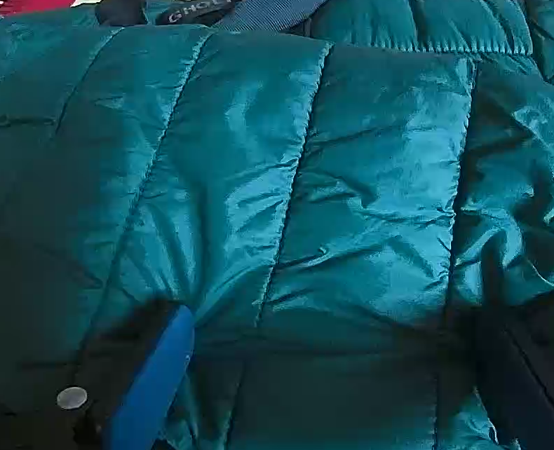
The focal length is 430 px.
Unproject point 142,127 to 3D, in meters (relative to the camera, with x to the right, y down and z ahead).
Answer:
(-0.043, -0.030, 0.131)

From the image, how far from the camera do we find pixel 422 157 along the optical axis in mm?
117

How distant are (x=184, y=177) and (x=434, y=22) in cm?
12.9

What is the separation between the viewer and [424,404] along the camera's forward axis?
0.096 metres

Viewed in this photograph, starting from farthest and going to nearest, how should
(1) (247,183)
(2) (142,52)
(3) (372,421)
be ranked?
(2) (142,52)
(1) (247,183)
(3) (372,421)

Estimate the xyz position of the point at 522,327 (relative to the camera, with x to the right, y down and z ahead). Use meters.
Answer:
(0.056, 0.025, 0.087)

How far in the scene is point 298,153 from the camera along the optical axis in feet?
0.403

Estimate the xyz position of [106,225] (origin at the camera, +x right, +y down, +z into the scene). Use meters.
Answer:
(-0.049, 0.001, 0.117)

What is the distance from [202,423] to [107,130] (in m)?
0.093

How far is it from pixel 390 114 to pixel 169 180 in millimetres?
68

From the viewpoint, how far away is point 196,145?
0.126 m

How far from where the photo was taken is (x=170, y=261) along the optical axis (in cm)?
11.5

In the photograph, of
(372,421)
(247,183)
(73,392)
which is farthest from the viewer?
(247,183)

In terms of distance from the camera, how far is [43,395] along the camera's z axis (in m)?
0.099

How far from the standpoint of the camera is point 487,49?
15.5 cm

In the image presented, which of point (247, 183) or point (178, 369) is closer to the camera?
point (178, 369)

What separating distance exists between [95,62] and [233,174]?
0.271 feet

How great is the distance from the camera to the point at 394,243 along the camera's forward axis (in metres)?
0.111

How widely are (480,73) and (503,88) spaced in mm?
10

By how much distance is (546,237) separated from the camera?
10.2cm

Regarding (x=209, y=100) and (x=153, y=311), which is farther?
(x=209, y=100)

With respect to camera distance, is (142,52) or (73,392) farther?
(142,52)

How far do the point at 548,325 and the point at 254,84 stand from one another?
114 millimetres
